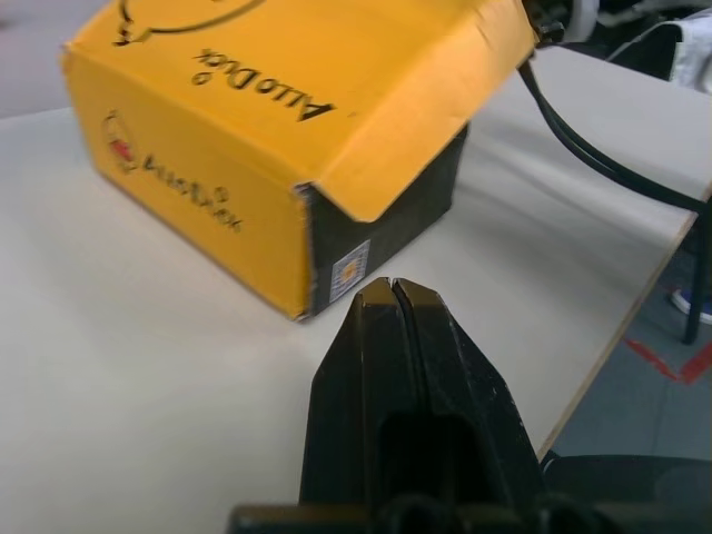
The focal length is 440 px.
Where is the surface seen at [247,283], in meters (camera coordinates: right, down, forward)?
(-0.050, 0.006, 0.203)

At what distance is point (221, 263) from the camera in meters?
0.211

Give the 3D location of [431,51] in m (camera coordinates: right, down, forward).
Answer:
(0.028, -0.082, 0.165)

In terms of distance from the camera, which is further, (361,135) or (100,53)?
(100,53)

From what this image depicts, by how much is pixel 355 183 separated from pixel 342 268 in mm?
48

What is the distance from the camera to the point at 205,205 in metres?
0.195

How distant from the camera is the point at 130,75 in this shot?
19.6cm

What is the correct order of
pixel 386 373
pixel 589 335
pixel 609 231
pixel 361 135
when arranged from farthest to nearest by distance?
1. pixel 609 231
2. pixel 589 335
3. pixel 361 135
4. pixel 386 373

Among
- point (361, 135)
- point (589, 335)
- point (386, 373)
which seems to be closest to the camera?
point (386, 373)

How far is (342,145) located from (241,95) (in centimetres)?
5.2

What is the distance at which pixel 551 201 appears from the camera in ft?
0.950

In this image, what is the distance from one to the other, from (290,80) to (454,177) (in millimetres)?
116

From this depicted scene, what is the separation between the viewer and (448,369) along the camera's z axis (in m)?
0.065

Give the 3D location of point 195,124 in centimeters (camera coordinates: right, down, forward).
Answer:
(-6.5, -5.8, 17.5)

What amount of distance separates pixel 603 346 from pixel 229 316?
0.564 ft

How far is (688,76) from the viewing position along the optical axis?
754 millimetres

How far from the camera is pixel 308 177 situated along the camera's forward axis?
14.9cm

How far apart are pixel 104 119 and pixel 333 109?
0.463 feet

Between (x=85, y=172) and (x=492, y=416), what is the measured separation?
10.81 inches

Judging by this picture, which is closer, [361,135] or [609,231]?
[361,135]

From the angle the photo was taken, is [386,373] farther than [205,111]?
No

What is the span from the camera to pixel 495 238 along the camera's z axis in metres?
0.254

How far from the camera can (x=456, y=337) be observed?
7.1 cm
